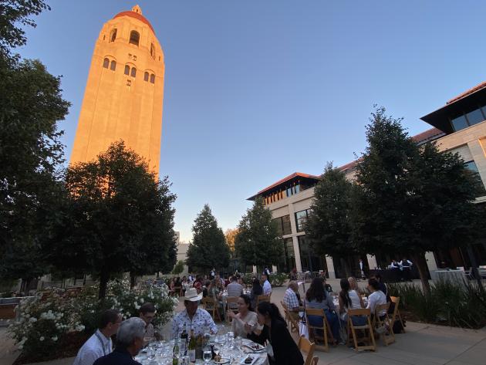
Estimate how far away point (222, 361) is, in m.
3.223
